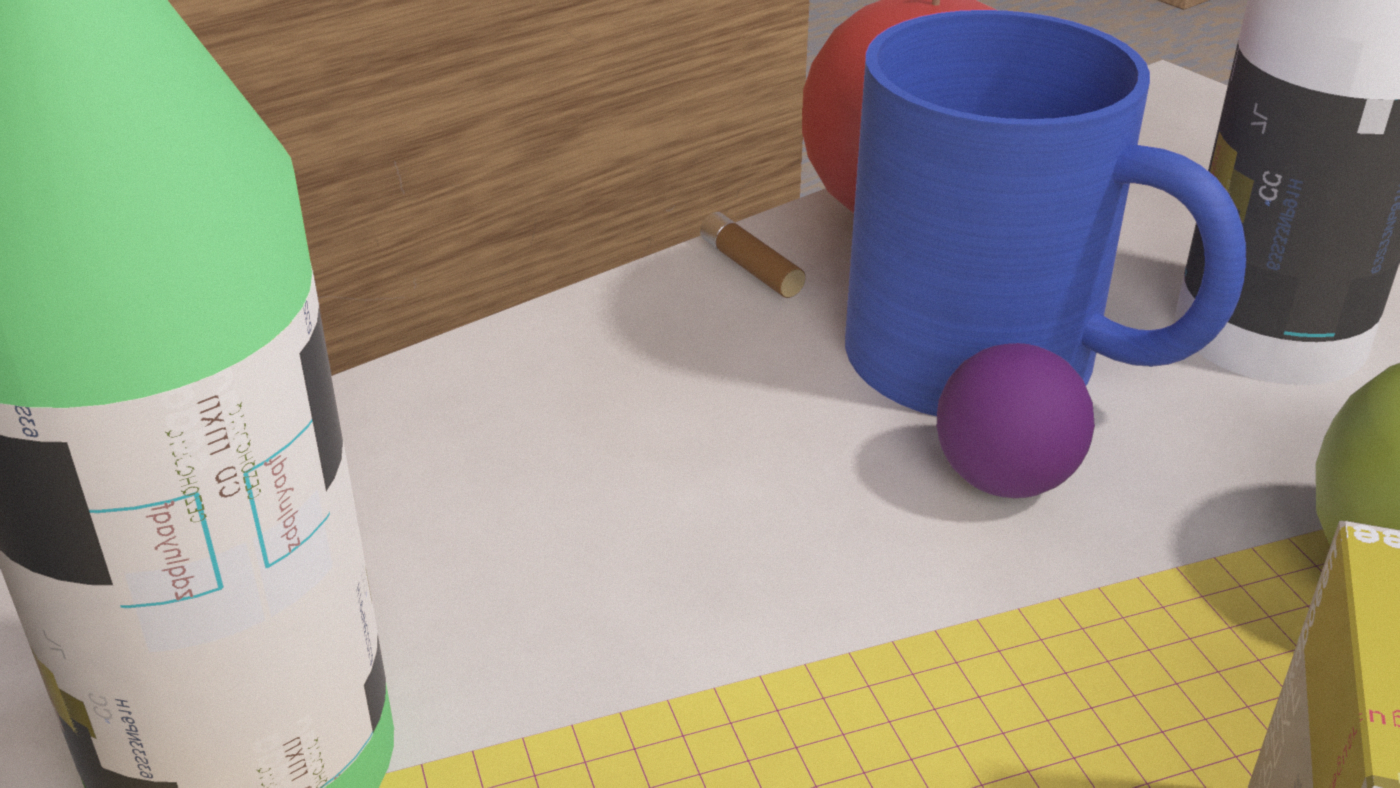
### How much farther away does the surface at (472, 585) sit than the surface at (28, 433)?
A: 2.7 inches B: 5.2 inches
B

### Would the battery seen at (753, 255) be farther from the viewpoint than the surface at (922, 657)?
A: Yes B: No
A

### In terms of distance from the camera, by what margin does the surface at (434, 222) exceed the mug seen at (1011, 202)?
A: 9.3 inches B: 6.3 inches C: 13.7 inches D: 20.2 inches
C

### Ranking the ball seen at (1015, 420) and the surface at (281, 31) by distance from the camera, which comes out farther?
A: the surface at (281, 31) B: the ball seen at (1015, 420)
A

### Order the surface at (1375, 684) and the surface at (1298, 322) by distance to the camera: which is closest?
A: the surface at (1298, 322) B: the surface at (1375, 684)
B

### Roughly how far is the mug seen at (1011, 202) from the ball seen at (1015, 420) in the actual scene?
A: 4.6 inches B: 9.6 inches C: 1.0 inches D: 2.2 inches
D

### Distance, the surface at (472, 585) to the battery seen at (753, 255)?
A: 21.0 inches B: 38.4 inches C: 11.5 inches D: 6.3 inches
D

